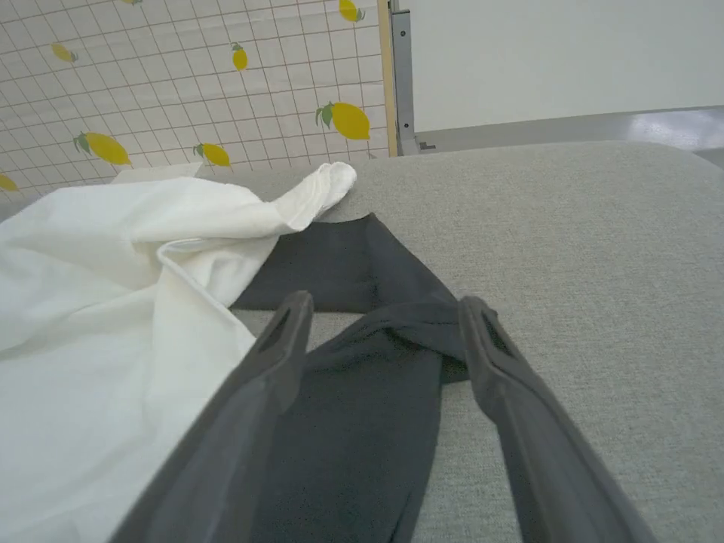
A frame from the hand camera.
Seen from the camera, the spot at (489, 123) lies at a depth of 103.8 centimeters.
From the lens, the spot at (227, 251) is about 25.3 centimeters away.
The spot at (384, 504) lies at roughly 16.0 centimeters from the camera.
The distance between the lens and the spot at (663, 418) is 17.4 centimeters.
